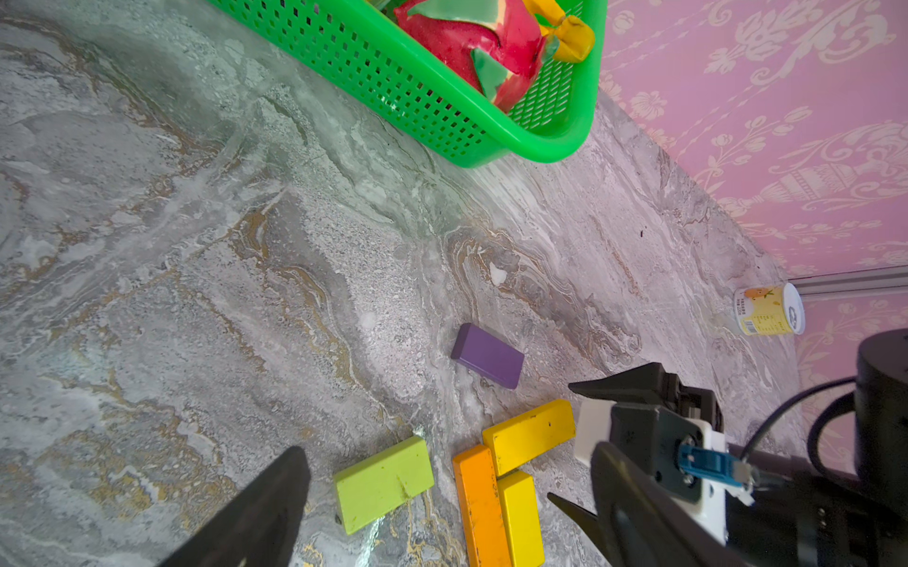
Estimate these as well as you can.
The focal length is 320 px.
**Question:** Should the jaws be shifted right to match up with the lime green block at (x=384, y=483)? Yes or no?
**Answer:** no

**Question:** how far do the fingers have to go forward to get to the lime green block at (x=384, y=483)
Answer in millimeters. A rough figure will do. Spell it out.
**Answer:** sixty-two millimetres

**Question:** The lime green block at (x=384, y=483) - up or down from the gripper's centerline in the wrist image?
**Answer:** down

